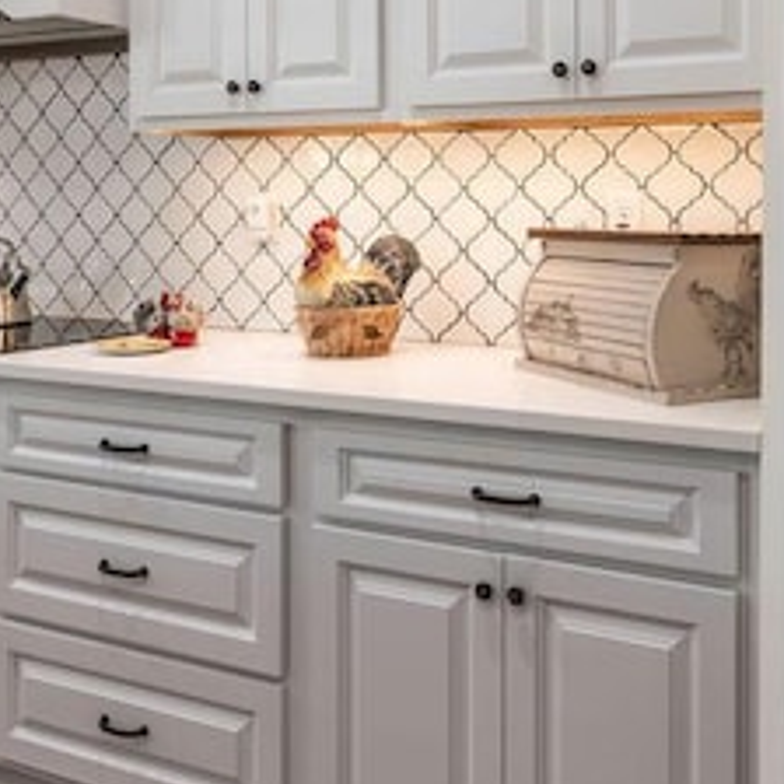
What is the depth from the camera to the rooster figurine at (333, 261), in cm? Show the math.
Edge pixels: (295, 296), (398, 296)
Real size across the line of sight ~ 21.3 cm
Size in pixels = 398 - 295 = 103 px
Focal length ~ 1220 px
Distance from the camera = focal length * real size / size in pixels = 1220 * 21.3 / 103 = 252.3 cm
